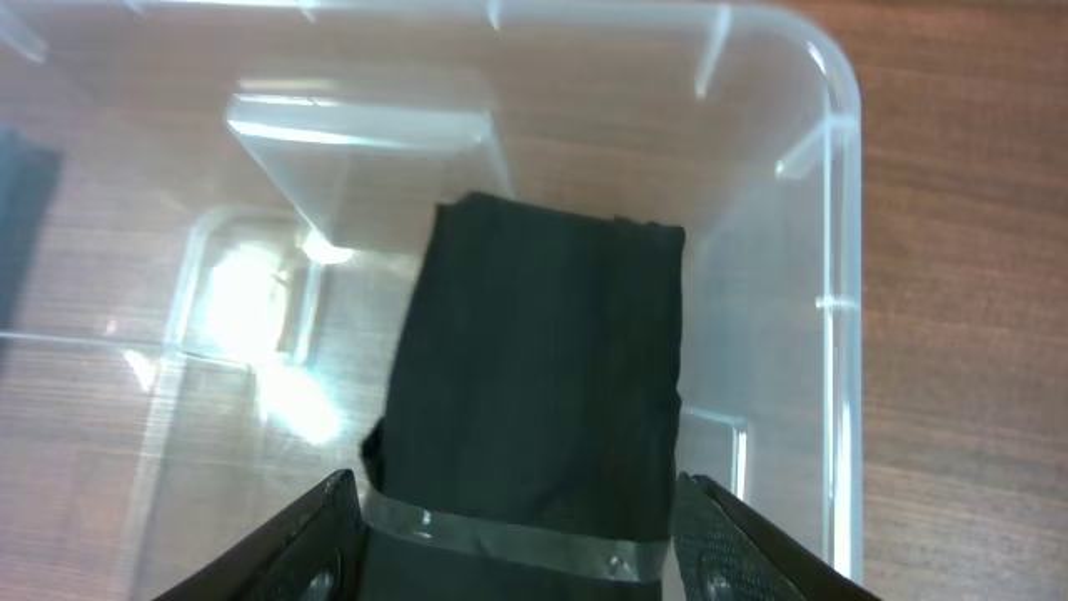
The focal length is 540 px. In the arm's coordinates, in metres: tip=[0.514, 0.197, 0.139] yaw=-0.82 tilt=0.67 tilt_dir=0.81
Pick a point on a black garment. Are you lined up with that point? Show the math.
Black garment: at (524, 434)
Where the gripper would land, going straight down: (541, 465)
Error right in the image ≈ -0.005 m
Error up in the image ≈ 0.010 m
Image right, in the arm's axes = (cos(yaw), sin(yaw)) = (cos(-0.82), sin(-0.82)) = (0.682, -0.731)
Image up, in the arm's axes = (-sin(yaw), cos(yaw)) = (0.731, 0.682)
Move = error right × image right + error up × image up = -0.005 × (0.682, -0.731) + 0.010 × (0.731, 0.682) = (0.004, 0.010) m
Target = tip + move = (0.514, 0.197) + (0.004, 0.010) = (0.518, 0.207) m
Length of the move = √(0.004² + 0.010²) = 0.011 m
Lined up (within 0.02 m)? 0.011 < 0.02, so yes
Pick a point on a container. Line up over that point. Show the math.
Container: at (261, 127)
Where the gripper would land, going straight down: (541, 465)
Error right in the image ≈ -0.094 m
Error up in the image ≈ 0.110 m
Image right, in the arm's axes = (cos(yaw), sin(yaw)) = (cos(-0.82), sin(-0.82)) = (0.682, -0.731)
Image up, in the arm's axes = (-sin(yaw), cos(yaw)) = (0.731, 0.682)
Move = error right × image right + error up × image up = -0.094 × (0.682, -0.731) + 0.110 × (0.731, 0.682) = (0.016, 0.144) m
Target = tip + move = (0.514, 0.197) + (0.016, 0.144) = (0.530, 0.341) m
Length of the move = √(0.016² + 0.144²) = 0.145 m
Lined up before moving (within 0.02 m)? 0.145 ≥ 0.02, so no
